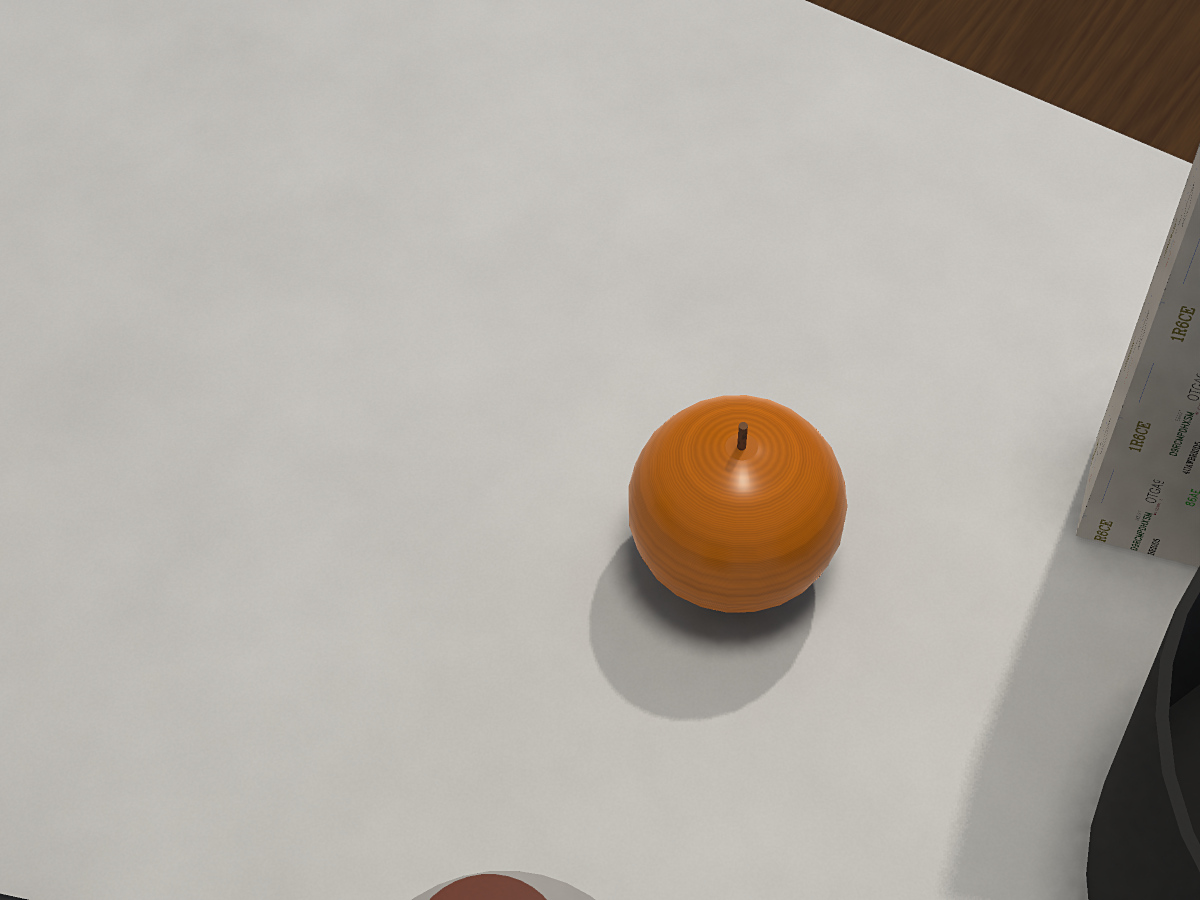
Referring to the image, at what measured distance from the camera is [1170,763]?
434 mm

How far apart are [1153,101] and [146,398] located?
4.031 feet

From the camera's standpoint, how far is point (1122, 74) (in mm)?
1655

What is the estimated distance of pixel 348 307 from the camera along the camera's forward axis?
0.634m

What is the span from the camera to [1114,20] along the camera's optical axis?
5.555ft

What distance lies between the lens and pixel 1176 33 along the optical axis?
1683 mm

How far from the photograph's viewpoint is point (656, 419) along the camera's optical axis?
0.607 m

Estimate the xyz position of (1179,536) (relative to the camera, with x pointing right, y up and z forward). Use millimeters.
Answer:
(171, -26, 563)

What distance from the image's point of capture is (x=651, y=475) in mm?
537

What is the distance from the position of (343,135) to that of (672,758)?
0.878ft

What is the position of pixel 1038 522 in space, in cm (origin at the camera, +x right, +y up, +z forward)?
(13.4, -2.2, 58.3)

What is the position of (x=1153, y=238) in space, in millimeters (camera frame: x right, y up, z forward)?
(188, 72, 646)

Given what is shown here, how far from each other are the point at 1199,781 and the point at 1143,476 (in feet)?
0.284

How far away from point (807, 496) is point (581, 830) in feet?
0.366

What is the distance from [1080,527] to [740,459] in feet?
0.388

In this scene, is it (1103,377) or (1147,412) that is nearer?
(1147,412)

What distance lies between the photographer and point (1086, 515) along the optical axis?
22.40 inches

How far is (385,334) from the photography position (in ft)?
2.059

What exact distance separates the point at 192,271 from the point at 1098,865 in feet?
1.143

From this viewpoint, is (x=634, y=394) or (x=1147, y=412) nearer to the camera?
(x=1147, y=412)
